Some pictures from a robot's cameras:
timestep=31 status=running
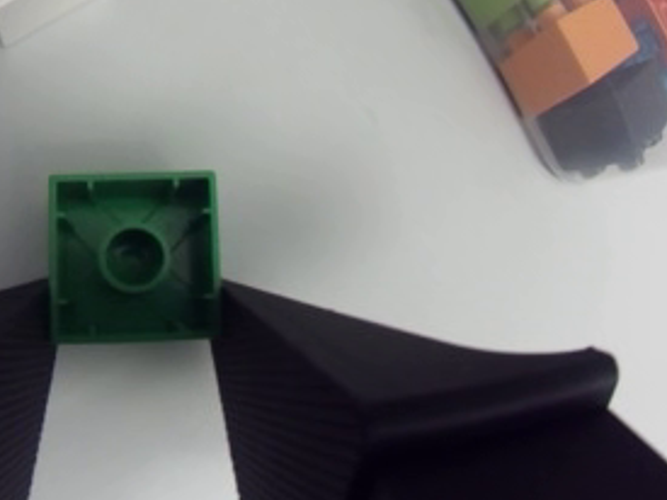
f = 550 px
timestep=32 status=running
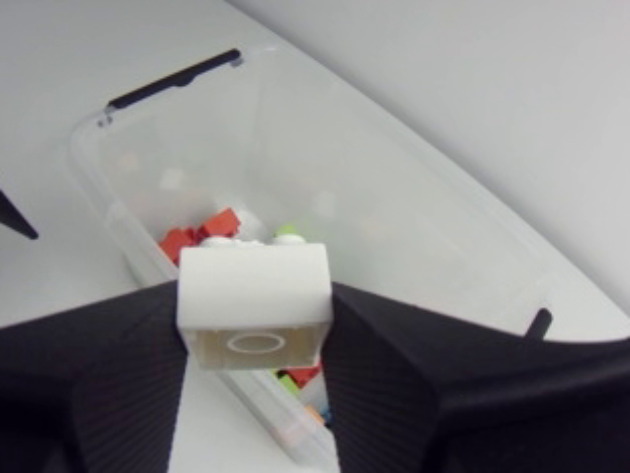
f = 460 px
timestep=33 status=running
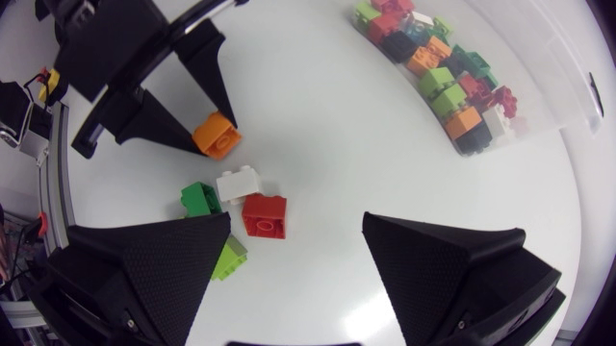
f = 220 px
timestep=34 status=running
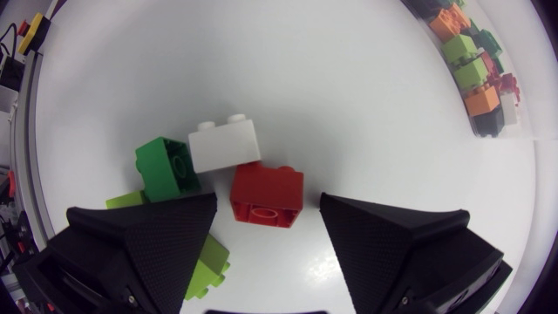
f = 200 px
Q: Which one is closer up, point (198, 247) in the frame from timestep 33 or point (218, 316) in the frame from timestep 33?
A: point (198, 247) in the frame from timestep 33
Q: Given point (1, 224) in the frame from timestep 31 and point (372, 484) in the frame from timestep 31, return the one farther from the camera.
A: point (1, 224) in the frame from timestep 31
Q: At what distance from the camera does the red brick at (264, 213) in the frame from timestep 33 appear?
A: ~15.3 centimeters
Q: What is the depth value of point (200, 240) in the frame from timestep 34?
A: ~8.5 centimeters
